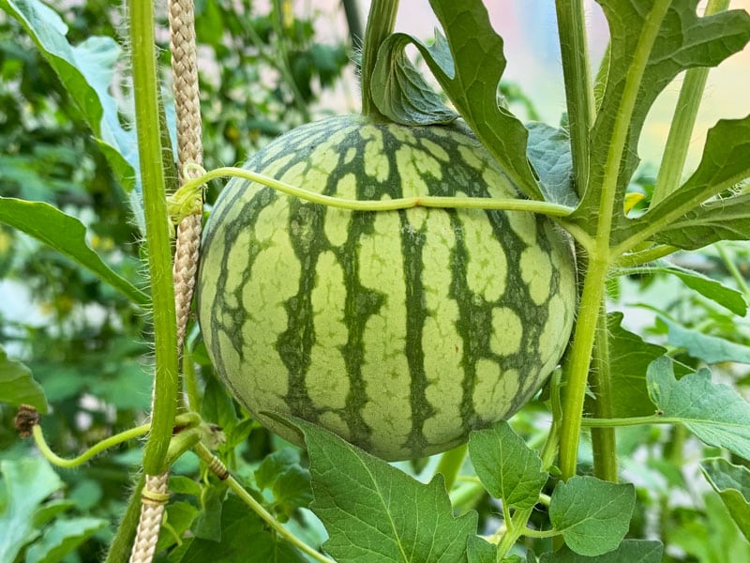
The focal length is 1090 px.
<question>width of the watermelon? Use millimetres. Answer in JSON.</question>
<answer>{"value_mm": 127}</answer>
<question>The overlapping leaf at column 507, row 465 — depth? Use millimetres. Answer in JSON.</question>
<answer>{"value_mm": 354}</answer>
